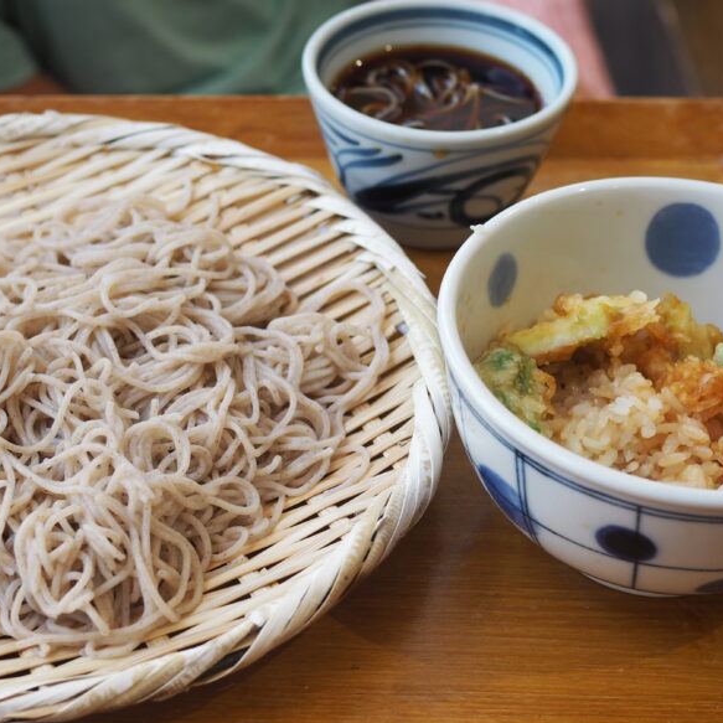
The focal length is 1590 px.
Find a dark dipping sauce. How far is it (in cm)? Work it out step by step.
Position in the image: (437, 89)
Edges: (335, 79), (538, 97)
Span in the image = sqrt((538 - 335)^2 + (97 - 79)^2) = 204 px
Real span ≈ 6.8 cm
Distance from the camera = focal length * real span / span in the image = 1590 * 6.8 / 204 = 53.0 cm
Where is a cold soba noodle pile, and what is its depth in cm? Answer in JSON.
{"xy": [27, 433], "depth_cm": 44.7}
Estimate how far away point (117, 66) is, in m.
0.71
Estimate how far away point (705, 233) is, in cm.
43.4
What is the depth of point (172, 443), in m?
0.44
